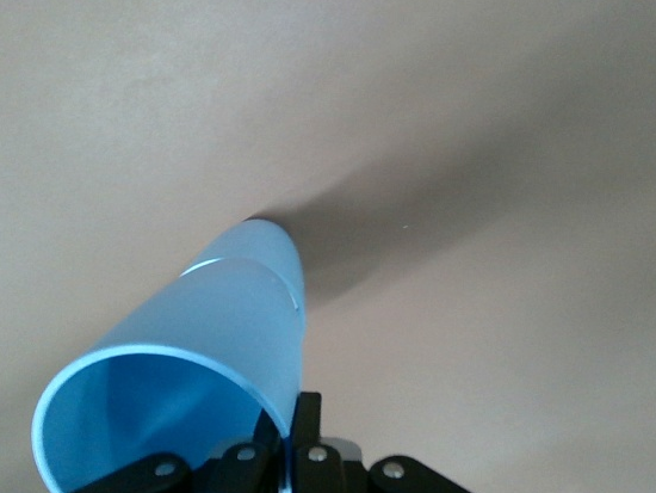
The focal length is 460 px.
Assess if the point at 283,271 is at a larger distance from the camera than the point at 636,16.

nope

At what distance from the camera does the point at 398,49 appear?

~30.3cm

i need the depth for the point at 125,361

~17.9cm

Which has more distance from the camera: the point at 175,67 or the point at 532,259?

the point at 532,259

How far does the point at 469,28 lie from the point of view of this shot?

~29.8cm

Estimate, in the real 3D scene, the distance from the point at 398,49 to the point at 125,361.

~24.8cm

